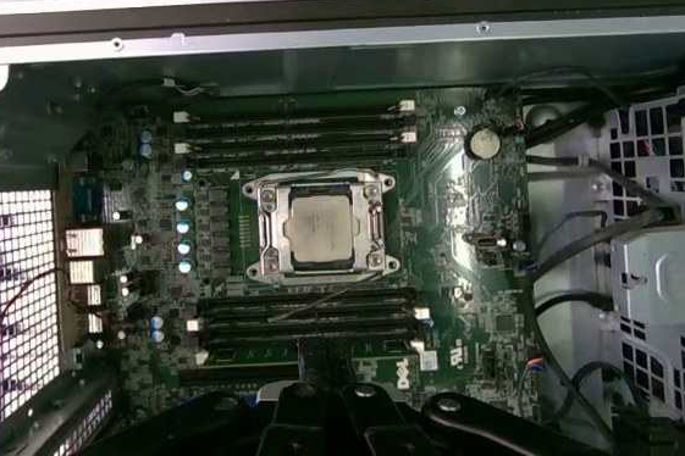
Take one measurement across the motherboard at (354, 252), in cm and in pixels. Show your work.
Actual size ≈ 28.2 cm
Endpoints: (107, 258), (525, 248)
Size in the image = √((525 − 107)² + (258 − 248)²) = 418 px
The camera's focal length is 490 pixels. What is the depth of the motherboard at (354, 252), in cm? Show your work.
Depth = focal length × actual size / size in the image = 490 × 28.2 / 418 = 33.1 cm
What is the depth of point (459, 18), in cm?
18.1
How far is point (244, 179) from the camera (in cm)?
32.8
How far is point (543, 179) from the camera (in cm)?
34.5
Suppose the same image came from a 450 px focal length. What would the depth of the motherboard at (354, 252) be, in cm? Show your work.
Depth = focal length × actual size / size in the image = 450 × 28.2 / 418 = 30.4 cm
